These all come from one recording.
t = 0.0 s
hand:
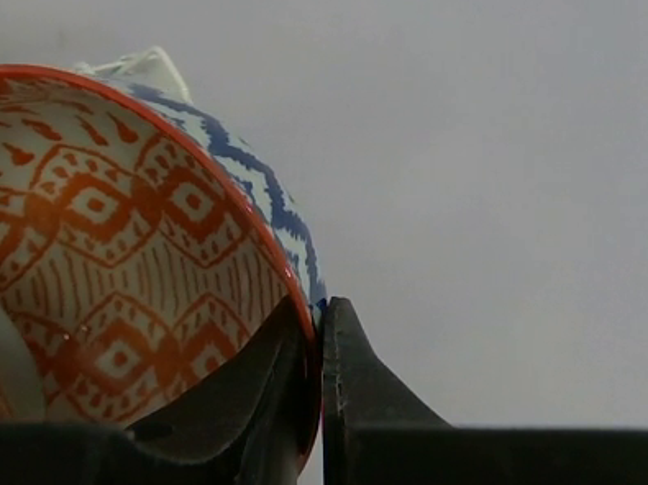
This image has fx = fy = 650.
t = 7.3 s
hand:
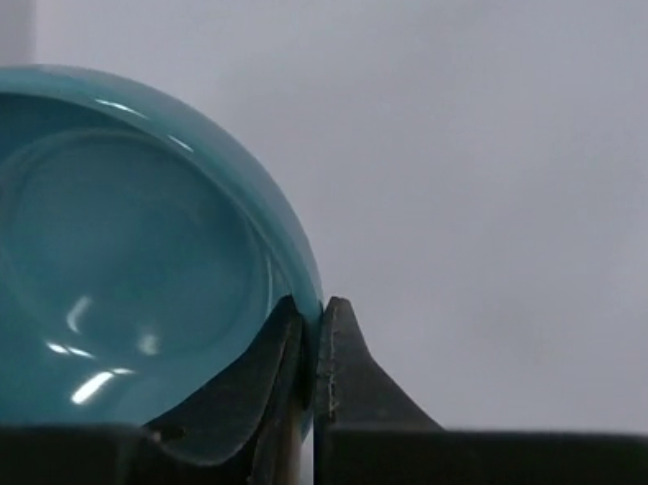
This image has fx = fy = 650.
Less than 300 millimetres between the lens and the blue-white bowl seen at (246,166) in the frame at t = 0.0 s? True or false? True
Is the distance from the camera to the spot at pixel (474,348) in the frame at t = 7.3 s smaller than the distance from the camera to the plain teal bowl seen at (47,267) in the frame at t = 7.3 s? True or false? False
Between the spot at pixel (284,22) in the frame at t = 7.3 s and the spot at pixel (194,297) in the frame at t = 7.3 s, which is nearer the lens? The spot at pixel (194,297) in the frame at t = 7.3 s
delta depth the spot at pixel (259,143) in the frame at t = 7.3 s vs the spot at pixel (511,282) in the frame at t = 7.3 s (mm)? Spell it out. Sixty-nine millimetres
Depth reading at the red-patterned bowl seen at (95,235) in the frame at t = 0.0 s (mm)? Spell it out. One hundred seventy-eight millimetres
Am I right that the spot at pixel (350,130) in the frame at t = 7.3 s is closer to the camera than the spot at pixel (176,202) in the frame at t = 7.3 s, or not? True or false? False
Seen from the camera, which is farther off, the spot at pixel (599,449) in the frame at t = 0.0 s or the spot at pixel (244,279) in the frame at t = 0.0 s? The spot at pixel (244,279) in the frame at t = 0.0 s
